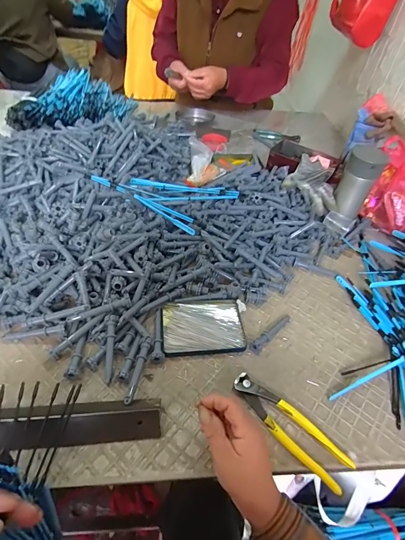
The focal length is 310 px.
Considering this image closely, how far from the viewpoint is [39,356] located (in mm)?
441

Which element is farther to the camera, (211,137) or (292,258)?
(211,137)

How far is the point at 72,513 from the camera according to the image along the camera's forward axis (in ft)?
2.924

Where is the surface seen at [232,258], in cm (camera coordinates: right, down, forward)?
(5.9, -2.3, 59.1)

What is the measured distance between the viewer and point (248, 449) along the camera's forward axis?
0.316 m

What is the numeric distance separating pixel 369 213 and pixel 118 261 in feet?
1.902

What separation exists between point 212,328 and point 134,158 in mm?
453

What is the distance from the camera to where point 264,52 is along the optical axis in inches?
37.28

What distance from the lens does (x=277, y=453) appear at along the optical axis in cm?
37.8

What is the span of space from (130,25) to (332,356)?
183.4cm

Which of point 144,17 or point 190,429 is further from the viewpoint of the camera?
point 144,17

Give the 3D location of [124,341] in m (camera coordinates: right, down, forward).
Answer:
(-0.115, 0.106, 0.455)

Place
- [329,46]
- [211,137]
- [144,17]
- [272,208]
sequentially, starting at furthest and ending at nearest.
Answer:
1. [144,17]
2. [329,46]
3. [211,137]
4. [272,208]

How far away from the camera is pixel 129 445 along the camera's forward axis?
37.1cm

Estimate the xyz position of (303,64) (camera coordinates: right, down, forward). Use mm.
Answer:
(477, -971, 1454)

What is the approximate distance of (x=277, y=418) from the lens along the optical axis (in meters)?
0.410

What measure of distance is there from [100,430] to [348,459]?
0.301 metres

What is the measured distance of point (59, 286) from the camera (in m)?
0.481

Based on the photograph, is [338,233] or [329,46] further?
[329,46]

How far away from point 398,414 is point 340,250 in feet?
1.083

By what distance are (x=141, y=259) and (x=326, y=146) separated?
0.901m

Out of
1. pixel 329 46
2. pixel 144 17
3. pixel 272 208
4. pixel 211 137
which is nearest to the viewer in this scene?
pixel 272 208

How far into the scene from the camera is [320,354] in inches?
18.98
